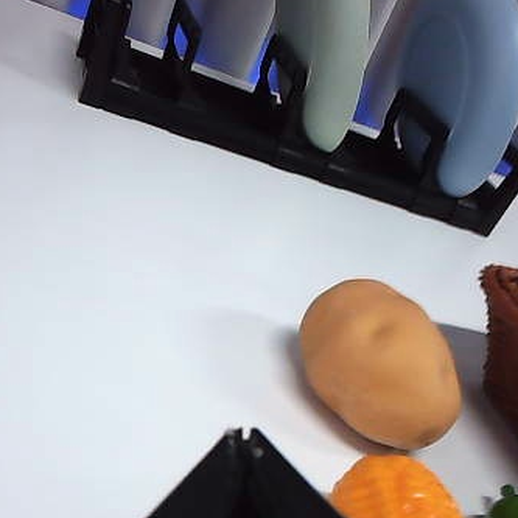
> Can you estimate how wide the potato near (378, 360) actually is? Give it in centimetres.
6.0
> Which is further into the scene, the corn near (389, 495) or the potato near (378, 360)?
potato
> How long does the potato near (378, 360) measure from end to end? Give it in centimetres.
8.6
